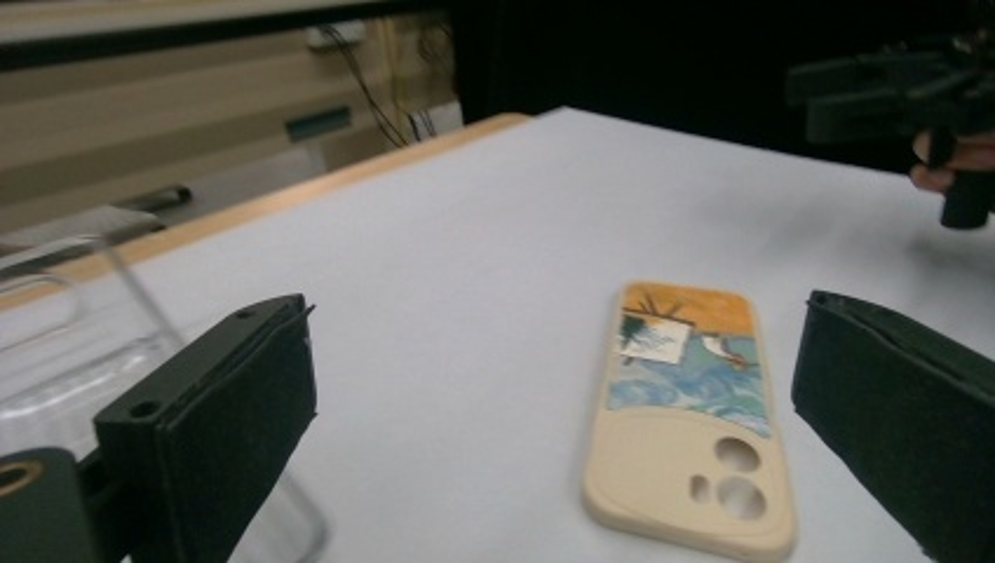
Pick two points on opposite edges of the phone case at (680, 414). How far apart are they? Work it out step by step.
True size ≈ 8.0 cm
Opposite edges: (598, 398), (777, 434)
Size in the image = √((777 − 598)² + (434 − 398)²) = 183 px
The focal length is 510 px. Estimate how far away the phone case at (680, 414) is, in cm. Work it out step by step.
Depth = focal length × true size / size in the image = 510 × 8.0 / 183 = 22.3 cm
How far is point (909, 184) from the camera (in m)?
0.46
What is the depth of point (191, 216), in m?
1.88
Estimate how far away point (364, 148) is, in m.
1.87
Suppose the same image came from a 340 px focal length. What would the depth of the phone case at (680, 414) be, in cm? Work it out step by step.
Depth = focal length × true size / size in the image = 340 × 8.0 / 183 = 14.9 cm
